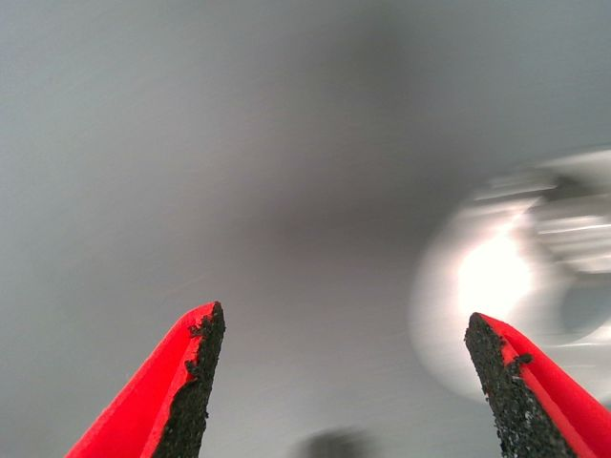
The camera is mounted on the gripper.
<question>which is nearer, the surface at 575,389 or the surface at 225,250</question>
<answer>the surface at 575,389</answer>
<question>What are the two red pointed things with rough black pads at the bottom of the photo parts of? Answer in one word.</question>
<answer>Gripper</answer>
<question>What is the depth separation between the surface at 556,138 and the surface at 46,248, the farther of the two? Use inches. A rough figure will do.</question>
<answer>about 1 inch</answer>
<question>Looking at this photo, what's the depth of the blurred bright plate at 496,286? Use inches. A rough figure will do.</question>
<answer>about 6 inches</answer>
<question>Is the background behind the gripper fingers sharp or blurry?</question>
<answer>The background is very blurry.</answer>
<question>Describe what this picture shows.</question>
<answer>Two red gripper fingers with rough dark inner pads reach over a blurred grey surface, with a shiny, pale round object on the right and a dark spot at the bottom.</answer>
